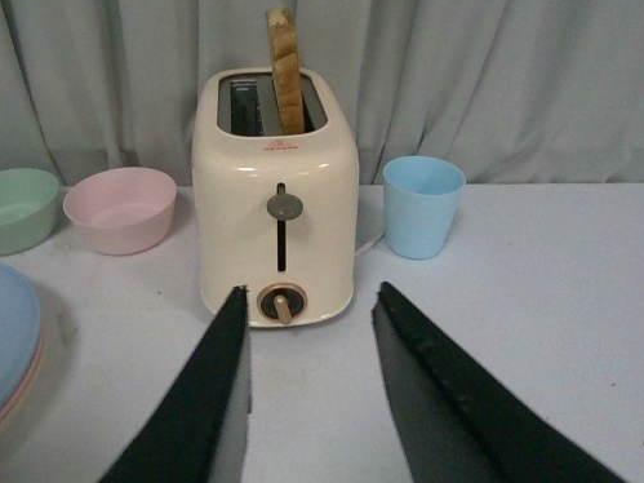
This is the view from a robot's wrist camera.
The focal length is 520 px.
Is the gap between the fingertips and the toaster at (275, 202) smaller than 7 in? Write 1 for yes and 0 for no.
0
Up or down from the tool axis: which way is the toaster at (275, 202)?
down
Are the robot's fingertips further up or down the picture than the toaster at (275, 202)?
down
